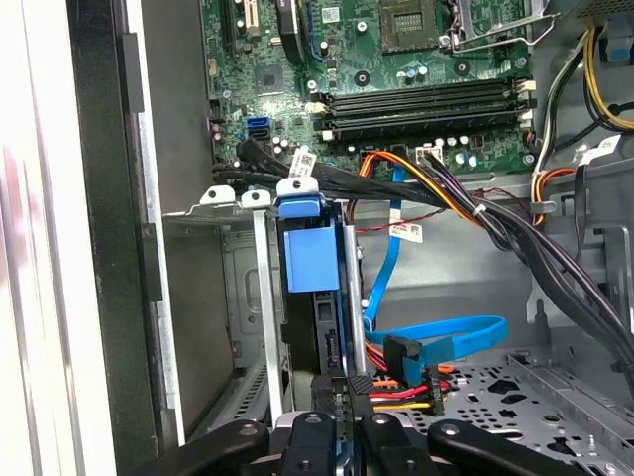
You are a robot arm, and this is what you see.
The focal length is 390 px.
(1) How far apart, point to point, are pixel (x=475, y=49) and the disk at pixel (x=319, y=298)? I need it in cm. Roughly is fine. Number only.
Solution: 24
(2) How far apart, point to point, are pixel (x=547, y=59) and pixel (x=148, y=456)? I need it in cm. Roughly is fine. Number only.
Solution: 36
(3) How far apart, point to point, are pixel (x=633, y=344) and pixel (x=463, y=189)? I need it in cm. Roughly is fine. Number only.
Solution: 12
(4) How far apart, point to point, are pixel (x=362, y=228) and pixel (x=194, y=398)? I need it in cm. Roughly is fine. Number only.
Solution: 18
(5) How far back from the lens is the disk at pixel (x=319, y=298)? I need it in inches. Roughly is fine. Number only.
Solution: 7
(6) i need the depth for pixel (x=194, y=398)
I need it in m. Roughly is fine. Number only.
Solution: 0.22
